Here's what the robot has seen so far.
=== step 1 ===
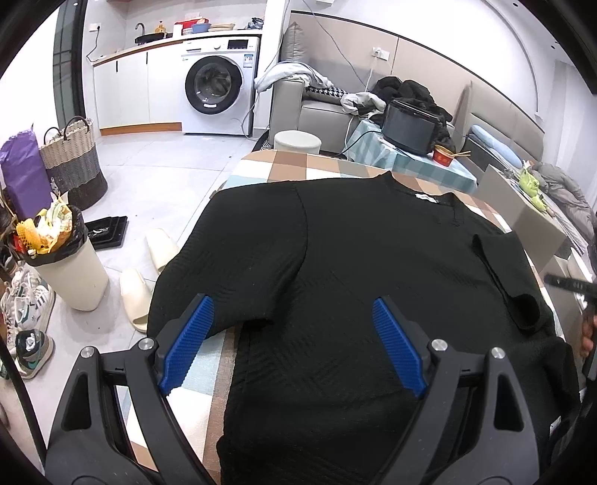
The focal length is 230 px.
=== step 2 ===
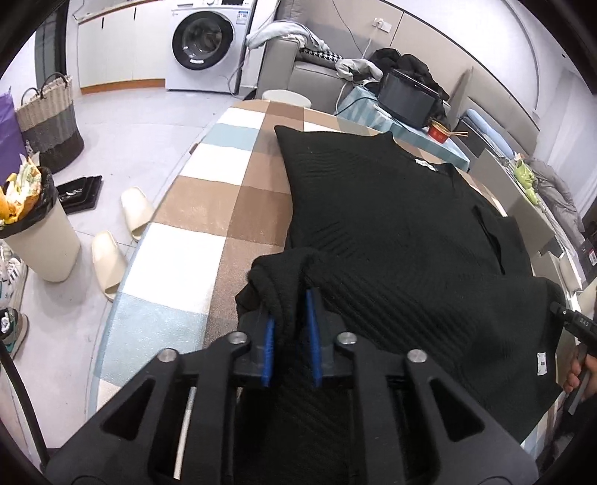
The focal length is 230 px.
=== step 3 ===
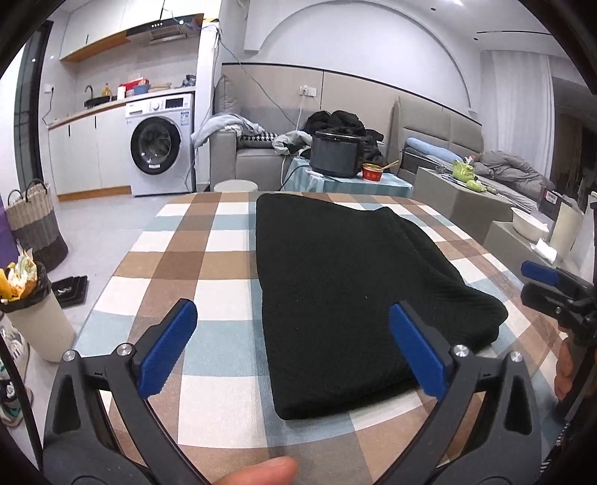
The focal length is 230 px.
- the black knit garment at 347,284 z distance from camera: 27 cm
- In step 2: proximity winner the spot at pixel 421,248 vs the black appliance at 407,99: the spot at pixel 421,248
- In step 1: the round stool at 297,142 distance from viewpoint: 134 cm
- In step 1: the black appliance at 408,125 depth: 91 cm
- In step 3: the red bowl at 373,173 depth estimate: 118 cm
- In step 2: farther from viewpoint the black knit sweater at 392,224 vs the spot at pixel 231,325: the black knit sweater at 392,224
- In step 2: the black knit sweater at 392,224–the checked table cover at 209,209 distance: 18 cm
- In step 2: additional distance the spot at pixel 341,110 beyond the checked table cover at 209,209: 113 cm
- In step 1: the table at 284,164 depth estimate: 45 cm
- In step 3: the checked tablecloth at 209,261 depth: 31 cm
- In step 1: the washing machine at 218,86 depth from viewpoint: 160 cm
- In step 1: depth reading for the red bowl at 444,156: 95 cm
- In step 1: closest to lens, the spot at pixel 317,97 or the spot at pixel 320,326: the spot at pixel 320,326
